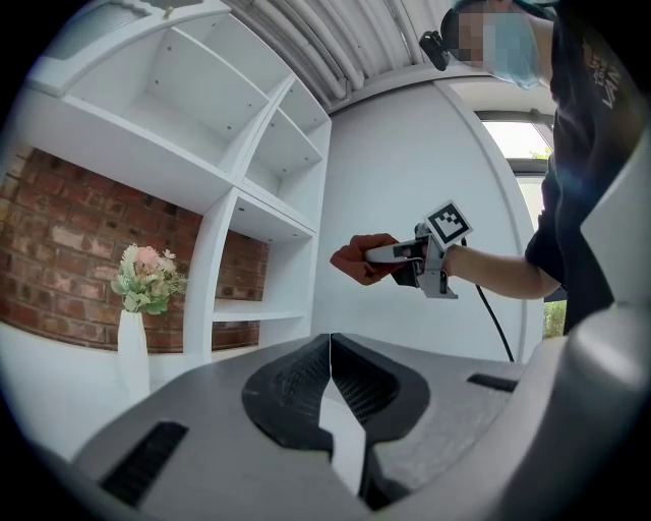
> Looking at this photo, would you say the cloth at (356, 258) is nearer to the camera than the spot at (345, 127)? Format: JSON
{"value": true}
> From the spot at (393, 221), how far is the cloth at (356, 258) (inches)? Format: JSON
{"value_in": 19.7}
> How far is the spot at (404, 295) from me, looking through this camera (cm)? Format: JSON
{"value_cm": 59.9}
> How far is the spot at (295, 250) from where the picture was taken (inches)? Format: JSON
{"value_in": 20.1}
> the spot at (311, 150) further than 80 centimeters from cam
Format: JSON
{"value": false}
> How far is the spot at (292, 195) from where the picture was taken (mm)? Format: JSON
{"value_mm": 598}
